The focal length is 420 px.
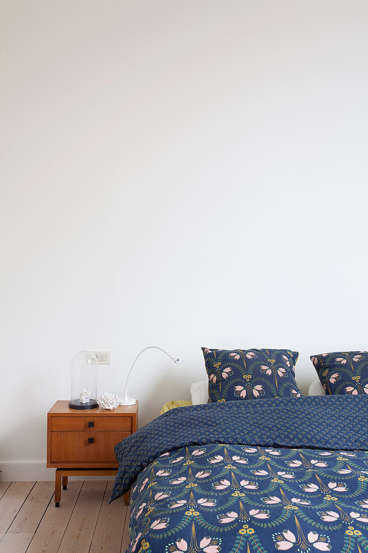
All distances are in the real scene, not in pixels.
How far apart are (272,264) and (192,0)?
5.96ft

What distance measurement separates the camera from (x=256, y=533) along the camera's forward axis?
1043 millimetres

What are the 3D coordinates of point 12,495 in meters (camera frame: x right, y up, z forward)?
(-0.96, -1.23, 2.35)

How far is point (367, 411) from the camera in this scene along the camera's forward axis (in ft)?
6.12

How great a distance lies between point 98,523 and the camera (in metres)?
2.07

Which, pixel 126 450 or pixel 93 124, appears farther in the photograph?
pixel 93 124

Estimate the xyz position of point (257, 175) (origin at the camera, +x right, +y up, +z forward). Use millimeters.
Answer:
(483, 663, 2752)

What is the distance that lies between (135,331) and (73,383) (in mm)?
486

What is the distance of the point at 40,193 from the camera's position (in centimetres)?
264

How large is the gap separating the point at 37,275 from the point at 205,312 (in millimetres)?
1082

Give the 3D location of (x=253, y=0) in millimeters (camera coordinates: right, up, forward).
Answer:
(464, 1831, 2777)

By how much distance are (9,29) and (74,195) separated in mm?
1141

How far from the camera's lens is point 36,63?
2.68m

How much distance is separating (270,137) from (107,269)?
138 cm

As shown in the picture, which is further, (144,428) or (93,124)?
(93,124)

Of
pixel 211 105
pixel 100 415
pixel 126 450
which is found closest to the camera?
pixel 126 450

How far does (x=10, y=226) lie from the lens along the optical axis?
2617mm

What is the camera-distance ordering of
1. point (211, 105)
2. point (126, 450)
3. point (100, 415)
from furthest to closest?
point (211, 105) > point (100, 415) > point (126, 450)

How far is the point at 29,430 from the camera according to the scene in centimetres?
258

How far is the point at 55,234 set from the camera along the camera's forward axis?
2635 millimetres

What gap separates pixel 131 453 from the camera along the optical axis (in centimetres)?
178

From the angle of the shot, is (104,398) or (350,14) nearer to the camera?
(104,398)

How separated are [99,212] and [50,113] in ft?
2.30
